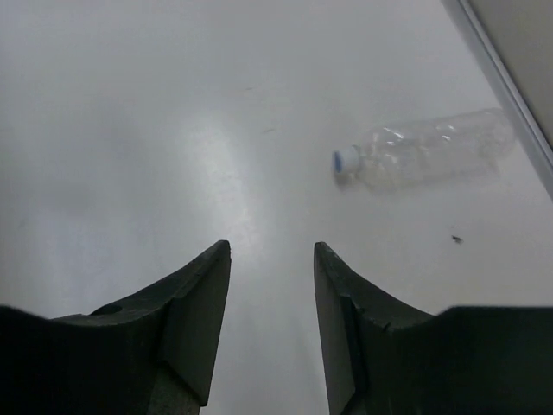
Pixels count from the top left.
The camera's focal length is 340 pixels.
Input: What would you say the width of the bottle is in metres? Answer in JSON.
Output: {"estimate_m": 0.083}
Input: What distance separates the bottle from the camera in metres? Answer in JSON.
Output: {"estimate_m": 0.432}
